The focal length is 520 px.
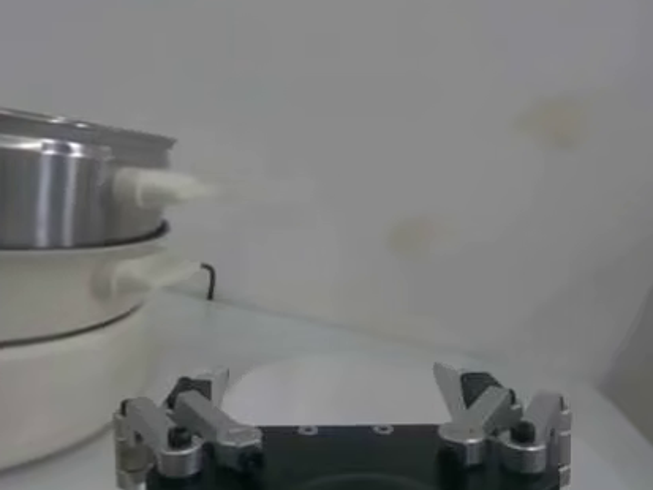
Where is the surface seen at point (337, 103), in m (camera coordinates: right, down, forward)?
(0.014, -0.188, 0.699)

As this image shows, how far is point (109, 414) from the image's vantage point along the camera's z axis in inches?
14.48

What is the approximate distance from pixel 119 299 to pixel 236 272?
1.250 ft

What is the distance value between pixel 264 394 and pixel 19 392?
19.7 centimetres

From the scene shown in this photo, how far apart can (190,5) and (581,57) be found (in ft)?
1.676

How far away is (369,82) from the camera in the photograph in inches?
27.06

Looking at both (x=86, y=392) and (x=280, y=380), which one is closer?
(x=86, y=392)

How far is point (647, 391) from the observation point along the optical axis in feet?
2.282

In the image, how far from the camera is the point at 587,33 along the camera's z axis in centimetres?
65.1

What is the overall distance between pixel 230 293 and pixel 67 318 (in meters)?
0.417

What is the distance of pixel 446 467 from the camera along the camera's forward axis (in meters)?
0.145

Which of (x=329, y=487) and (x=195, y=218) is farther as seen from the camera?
(x=195, y=218)

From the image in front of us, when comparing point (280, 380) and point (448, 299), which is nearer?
point (280, 380)

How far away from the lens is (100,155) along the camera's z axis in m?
0.322

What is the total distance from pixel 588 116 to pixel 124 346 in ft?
1.982

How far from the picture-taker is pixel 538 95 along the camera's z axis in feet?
2.181

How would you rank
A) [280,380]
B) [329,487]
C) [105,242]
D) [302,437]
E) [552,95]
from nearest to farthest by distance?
1. [329,487]
2. [302,437]
3. [105,242]
4. [280,380]
5. [552,95]

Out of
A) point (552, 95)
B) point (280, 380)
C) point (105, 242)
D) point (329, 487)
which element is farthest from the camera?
point (552, 95)

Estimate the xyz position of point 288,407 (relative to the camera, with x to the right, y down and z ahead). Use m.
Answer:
(-0.034, 0.141, 0.450)

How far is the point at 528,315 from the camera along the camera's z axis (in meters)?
0.701

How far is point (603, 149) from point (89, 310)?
2.047 feet

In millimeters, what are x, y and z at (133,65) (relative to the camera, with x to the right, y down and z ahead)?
(-271, -251, 724)

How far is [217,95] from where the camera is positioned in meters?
0.719
